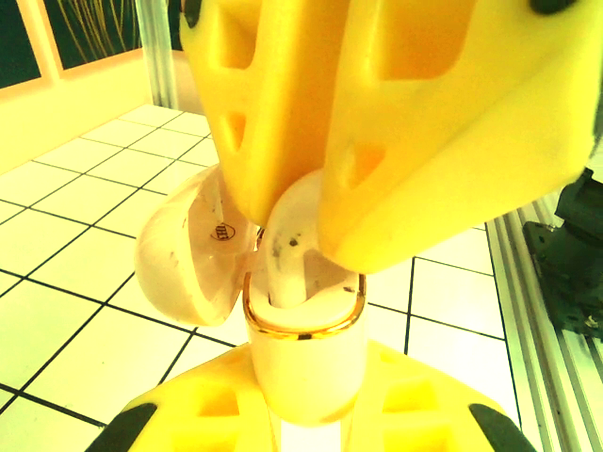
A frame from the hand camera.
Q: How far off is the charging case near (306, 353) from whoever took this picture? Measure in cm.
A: 6
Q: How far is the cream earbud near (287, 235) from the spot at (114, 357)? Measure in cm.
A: 34
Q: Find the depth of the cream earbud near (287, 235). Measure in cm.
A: 6
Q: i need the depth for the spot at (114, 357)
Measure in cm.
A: 33
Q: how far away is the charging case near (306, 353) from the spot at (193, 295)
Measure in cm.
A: 2
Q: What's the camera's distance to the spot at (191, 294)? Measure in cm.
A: 7
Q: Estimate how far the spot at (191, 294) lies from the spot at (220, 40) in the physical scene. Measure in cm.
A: 4
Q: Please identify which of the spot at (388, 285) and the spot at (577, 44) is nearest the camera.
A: spot at (577, 44)
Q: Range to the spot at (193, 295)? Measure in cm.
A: 7
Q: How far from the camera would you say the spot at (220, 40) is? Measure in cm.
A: 6
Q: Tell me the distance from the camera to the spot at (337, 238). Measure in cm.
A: 5
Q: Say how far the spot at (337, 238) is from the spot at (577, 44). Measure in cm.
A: 3
